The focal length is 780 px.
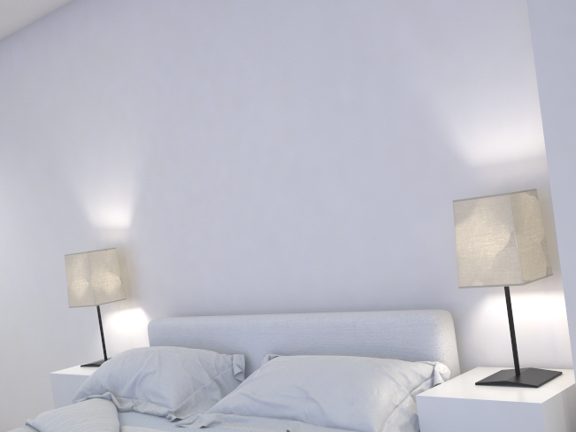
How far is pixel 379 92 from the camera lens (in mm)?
2927

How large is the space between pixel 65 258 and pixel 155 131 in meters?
0.81

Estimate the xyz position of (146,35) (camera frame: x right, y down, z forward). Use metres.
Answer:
(-0.68, -0.86, 3.76)

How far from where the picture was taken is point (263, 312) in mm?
3411

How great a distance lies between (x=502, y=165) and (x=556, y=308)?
49 centimetres

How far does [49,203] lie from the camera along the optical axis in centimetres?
445

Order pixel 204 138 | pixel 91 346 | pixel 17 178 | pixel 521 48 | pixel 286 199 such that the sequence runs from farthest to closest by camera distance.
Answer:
pixel 17 178 → pixel 91 346 → pixel 204 138 → pixel 286 199 → pixel 521 48

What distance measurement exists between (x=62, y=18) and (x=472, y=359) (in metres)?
2.82

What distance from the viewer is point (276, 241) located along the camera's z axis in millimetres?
3324

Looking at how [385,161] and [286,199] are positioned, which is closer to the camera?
[385,161]

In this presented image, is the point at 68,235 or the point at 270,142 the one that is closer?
the point at 270,142

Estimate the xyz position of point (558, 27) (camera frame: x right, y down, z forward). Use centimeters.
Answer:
(72, -50, 218)

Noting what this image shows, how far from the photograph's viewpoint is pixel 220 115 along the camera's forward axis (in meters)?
3.48

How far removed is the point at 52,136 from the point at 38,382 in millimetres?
1543

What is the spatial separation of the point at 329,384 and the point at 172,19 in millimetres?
1914

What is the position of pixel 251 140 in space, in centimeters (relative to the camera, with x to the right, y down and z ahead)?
(-16, -32, 337)

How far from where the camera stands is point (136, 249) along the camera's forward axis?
13.0 feet

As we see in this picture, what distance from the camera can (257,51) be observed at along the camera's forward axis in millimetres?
3303

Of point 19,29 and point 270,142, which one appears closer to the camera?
point 270,142

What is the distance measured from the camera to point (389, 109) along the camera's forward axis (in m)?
2.90

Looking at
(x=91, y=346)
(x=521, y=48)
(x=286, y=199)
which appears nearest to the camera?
(x=521, y=48)

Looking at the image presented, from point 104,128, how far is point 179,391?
1609mm

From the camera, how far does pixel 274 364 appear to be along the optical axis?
285 centimetres
